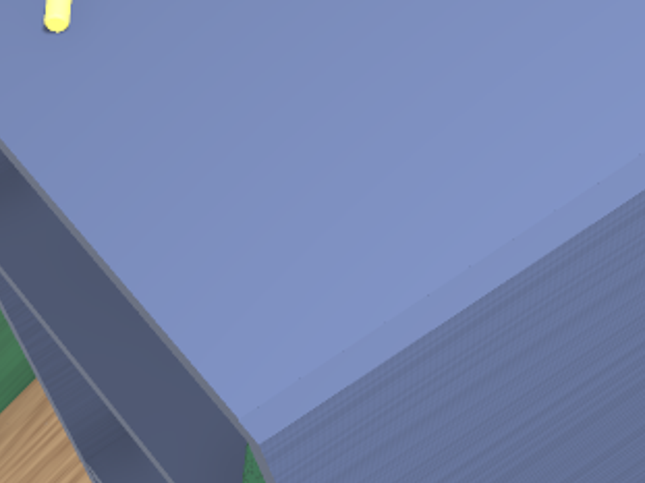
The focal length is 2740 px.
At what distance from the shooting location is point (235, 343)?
2.912ft

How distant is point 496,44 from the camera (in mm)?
949

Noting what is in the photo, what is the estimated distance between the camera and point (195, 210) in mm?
932

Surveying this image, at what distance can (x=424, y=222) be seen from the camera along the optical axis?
0.902 meters

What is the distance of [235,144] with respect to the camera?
94.9 centimetres

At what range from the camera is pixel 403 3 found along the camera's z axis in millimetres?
975
